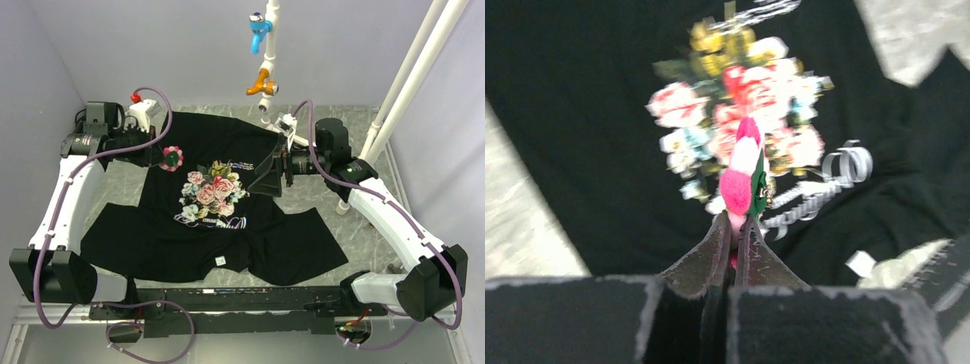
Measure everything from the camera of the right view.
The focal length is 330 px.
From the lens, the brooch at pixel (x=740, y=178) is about 5 inches away.
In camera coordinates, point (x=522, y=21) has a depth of 13 inches.
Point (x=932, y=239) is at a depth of 18 inches.
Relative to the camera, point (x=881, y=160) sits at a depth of 17 inches.
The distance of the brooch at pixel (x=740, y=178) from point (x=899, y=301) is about 4 inches.
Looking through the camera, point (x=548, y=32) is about 13 inches away.
